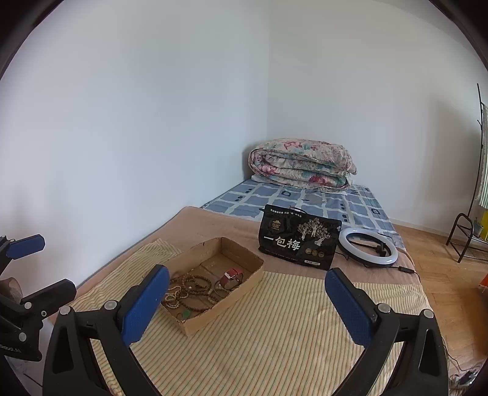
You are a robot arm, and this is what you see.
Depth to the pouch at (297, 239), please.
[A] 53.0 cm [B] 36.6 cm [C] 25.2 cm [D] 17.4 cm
A
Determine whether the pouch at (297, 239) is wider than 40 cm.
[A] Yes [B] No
B
